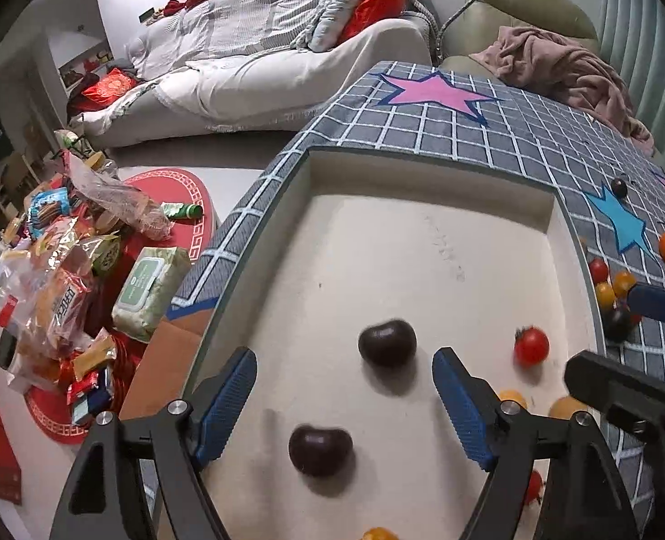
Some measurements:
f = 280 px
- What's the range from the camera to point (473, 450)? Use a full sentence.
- Point (473, 450) sits 6.2 cm from the camera.
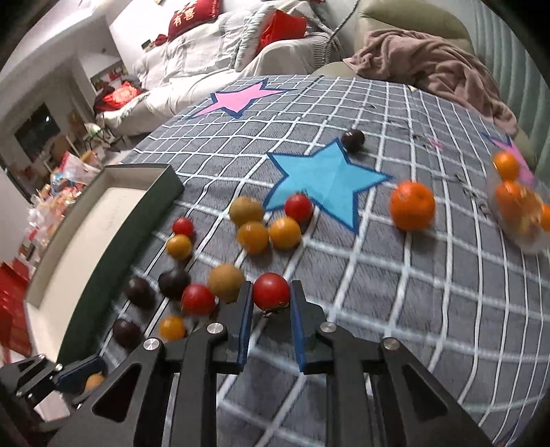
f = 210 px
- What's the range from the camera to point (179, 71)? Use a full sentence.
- Point (179, 71) sits 141.9 cm from the camera.
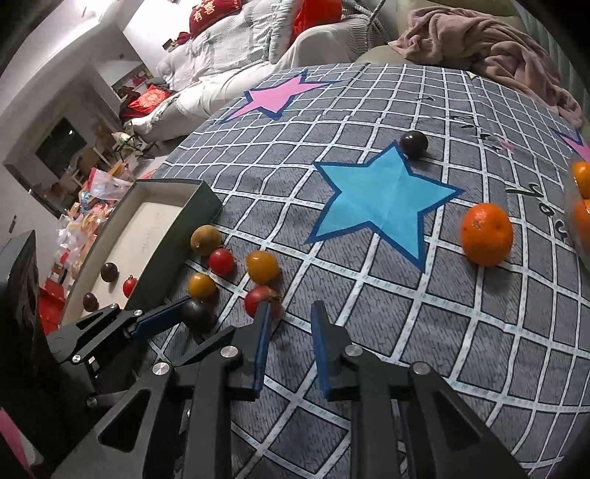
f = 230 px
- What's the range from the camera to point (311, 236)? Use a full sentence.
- Point (311, 236) sits 16.7 cm from the camera.
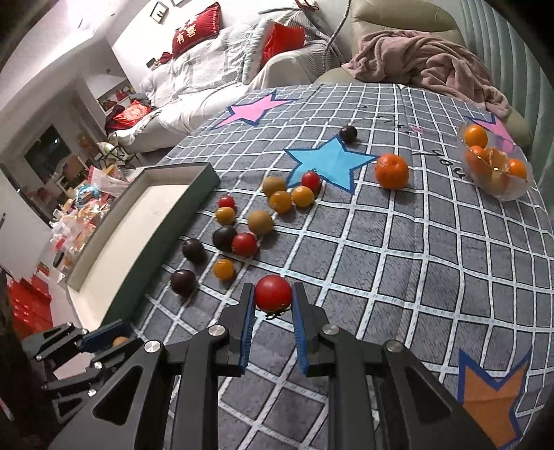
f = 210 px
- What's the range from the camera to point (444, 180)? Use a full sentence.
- Point (444, 180) sits 18.4 cm from the camera.
